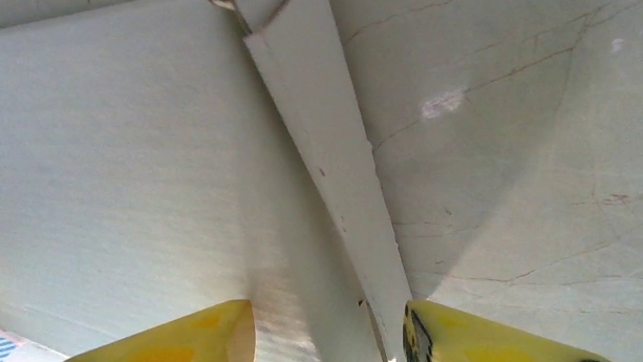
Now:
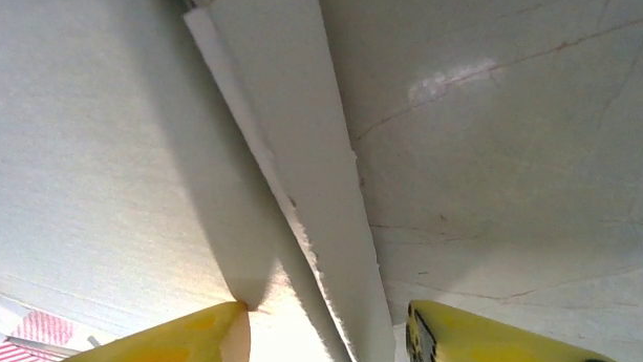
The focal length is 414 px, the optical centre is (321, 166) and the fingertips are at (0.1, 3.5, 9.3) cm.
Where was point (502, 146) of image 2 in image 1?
[484, 149]
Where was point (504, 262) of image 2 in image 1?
[504, 247]
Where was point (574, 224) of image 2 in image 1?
[552, 208]
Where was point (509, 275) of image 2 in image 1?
[510, 258]
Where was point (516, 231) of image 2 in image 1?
[508, 218]
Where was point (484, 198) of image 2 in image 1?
[477, 193]
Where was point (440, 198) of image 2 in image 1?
[443, 196]
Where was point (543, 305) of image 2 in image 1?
[544, 284]
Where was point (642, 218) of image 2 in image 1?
[604, 199]
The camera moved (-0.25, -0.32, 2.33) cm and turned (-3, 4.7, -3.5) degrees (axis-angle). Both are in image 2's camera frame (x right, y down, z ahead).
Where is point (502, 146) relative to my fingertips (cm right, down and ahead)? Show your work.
Match in image 1: (484, 149)
Lens distortion: small
Corrected for the turn = (484, 149) rotated by (3, -4.7, 3.5) degrees = (448, 137)
Disparity in x = 448 - 502 = -54 px
Pixels from centre = 448 - 321 = 127 px
Depth = (focal length * move right - pixels from centre * move ahead) / disparity = (414 * (-0.25) - 127 * 2.33) / (-54) = (-103.5 - 295.91) / (-54) = -399.41 / (-54) = 7.4 cm
Right of the camera = (x - centre x) * depth / focal length = (502 - 321) * 7.4 / 414 = 3.2 cm
Down from the camera = (y - centre y) * depth / focal length = (146 - 166) * 7.4 / 414 = -0.4 cm
Offset = (right, down, depth) - fingertips = (3.2, -0.4, 7.4) - (0.1, 3.5, 9.3) = (3.1, -3.9, -1.9) cm
Would closing now pinch that exact spot? no
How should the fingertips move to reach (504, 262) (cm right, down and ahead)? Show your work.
Match in image 1: (504, 247)
Lens distortion: small
Corrected for the turn = (504, 247) rotated by (3, -4.7, 3.5) degrees = (459, 232)
Disparity in x = 459 - 504 = -45 px
Pixels from centre = 459 - 321 = 138 px
Depth = (focal length * move right - pixels from centre * move ahead) / disparity = (414 * (-0.25) - 138 * 2.33) / (-45) = (-103.5 - 321.54) / (-45) = -425.04 / (-45) = 9.4 cm
Right of the camera = (x - centre x) * depth / focal length = (504 - 321) * 9.4 / 414 = 4.2 cm
Down from the camera = (y - centre y) * depth / focal length = (262 - 166) * 9.4 / 414 = 2.2 cm
Offset = (right, down, depth) - fingertips = (4.2, 2.2, 9.4) - (0.1, 3.5, 9.3) = (4.1, -1.3, 0.1) cm
Would closing now pinch that exact spot? maybe
